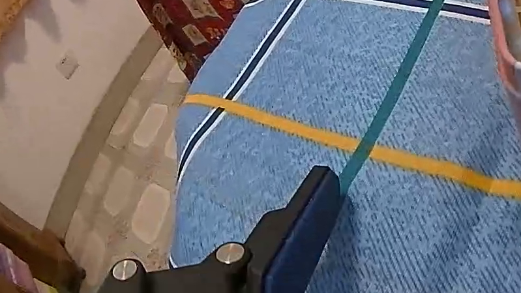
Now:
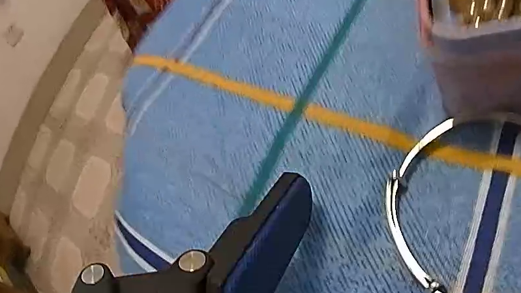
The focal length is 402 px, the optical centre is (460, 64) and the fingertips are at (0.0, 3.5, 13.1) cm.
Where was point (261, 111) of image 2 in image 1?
[322, 153]
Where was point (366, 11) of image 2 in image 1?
[431, 40]
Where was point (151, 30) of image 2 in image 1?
[203, 66]
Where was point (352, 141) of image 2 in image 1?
[423, 182]
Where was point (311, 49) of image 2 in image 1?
[373, 84]
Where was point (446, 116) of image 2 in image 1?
out of view
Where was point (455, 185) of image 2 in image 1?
out of view
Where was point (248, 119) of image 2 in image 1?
[308, 160]
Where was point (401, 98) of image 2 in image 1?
[476, 134]
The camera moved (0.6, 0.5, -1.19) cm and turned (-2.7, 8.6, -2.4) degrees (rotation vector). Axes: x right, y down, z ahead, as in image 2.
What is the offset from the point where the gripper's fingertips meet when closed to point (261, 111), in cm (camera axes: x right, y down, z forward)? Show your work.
Match in image 1: (322, 153)
Lens distortion: significant, but it mostly cancels in the depth
With the camera's turn undone = (322, 153) rotated by (2.7, -8.6, 2.4) degrees = (248, 131)
Disparity in y = 131 - 111 = 20 px
Pixels from centre = 131 - 64 = 67 px
Depth = (focal length × move down - pixels from centre × move ahead) / disparity = (402 × 0.5 - 67 × (-1.19)) / 20 = (201 - (-79.73)) / 20 = 280.73 / 20 = 14.0 cm
Right of the camera ≈ -7.6 cm
Down from the camera ≈ 1.8 cm
From the fingertips = (right, down, depth) - fingertips = (-7.6, 1.8, 14.0) - (0.0, 3.5, 13.1) = (-7.6, -1.7, 0.9) cm
Is that point where the fingertips would close? no
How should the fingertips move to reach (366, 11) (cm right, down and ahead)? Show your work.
Match in image 1: (431, 40)
Lens distortion: small
With the camera's turn undone = (431, 40) rotated by (2.7, -8.6, 2.4) degrees = (370, 18)
Disparity in y = 18 - 11 = 7 px, too small to triangulate
Depth ≈ 17.9 cm
Right of the camera = (x - centre x) × depth / focal length = (366 - 460) × 17.9 / 402 = -4.2 cm
Down from the camera = (y - centre y) × depth / focal length = (11 - 64) × 17.9 / 402 = -2.4 cm
From the fingertips = (right, down, depth) - fingertips = (-4.2, -2.4, 17.9) - (0.0, 3.5, 13.1) = (-4.2, -5.9, 4.8) cm
Is that point where the fingertips would close? no
